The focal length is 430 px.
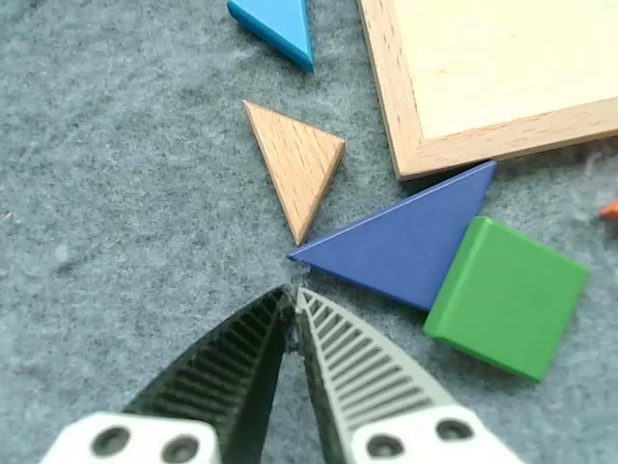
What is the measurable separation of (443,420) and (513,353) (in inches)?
2.20

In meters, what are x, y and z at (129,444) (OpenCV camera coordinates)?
(-0.028, 0.033, 0.069)

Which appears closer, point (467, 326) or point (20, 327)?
point (467, 326)

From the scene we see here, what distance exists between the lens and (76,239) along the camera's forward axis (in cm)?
14.4

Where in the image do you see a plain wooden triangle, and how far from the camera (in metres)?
(297, 167), 0.132 metres

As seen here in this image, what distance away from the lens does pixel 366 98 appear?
14.0cm

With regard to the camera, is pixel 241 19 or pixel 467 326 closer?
pixel 467 326

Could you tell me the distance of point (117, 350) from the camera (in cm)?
14.0

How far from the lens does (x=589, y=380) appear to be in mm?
127

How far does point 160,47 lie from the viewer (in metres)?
0.147

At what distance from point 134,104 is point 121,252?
1.94 inches

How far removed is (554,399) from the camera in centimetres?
12.7

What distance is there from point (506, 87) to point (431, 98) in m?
0.023

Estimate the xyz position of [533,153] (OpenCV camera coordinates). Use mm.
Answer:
(69, -24, 134)

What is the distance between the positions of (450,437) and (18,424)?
5.43 inches

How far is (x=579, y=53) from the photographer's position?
0.432ft

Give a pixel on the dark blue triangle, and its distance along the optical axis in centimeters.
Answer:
(410, 241), 12.6 centimeters

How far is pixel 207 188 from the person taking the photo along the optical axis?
0.142 meters
